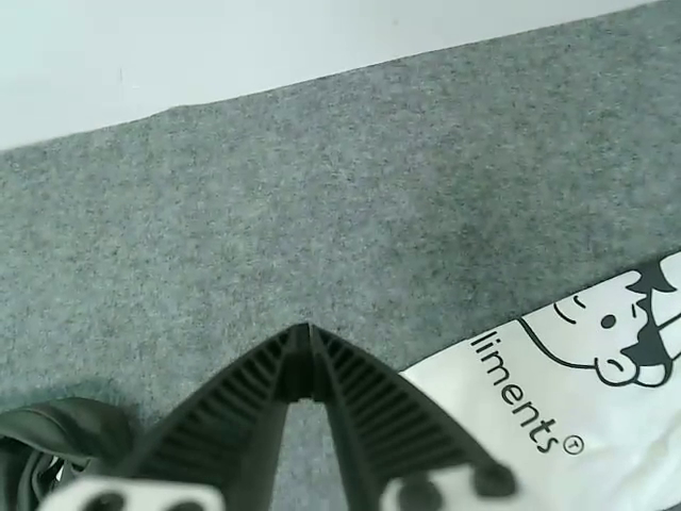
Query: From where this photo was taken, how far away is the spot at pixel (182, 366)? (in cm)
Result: 35.0 cm.
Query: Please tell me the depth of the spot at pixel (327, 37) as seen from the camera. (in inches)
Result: 15.4 in.
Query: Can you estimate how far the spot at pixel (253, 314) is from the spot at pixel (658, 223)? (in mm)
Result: 297 mm.
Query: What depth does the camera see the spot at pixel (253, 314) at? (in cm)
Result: 35.9 cm.
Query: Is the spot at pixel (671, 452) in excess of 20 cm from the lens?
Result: Yes.
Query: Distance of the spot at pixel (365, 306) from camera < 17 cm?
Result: No.
